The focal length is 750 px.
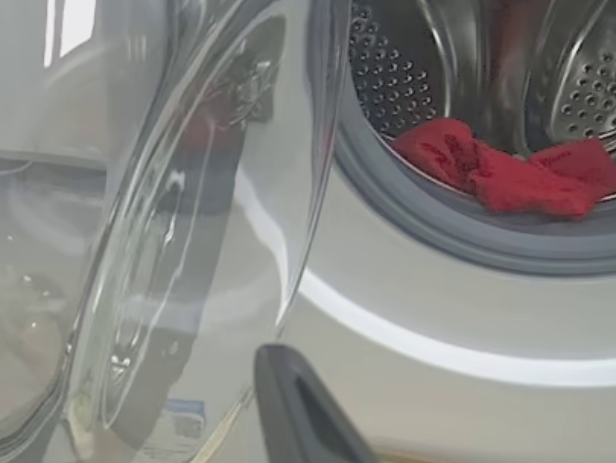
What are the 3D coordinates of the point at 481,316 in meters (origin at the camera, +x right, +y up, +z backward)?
(0.106, -0.056, -0.534)

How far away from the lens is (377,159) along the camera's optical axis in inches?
19.36

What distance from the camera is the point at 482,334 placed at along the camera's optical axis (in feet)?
1.765

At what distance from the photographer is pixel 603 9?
0.742m

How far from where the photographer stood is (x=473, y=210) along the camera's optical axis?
1.726ft

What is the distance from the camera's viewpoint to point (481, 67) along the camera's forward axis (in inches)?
31.75

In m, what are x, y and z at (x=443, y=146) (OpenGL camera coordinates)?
(0.088, 0.057, -0.563)

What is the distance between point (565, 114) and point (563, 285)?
31.6 centimetres

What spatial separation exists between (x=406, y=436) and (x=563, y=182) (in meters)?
0.200

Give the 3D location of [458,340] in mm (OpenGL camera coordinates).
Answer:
(94, -73, -540)

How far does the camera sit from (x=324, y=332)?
53.0cm

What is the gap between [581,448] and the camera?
1.809 feet

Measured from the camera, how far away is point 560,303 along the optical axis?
52.5 cm

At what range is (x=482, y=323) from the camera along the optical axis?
53.6 cm
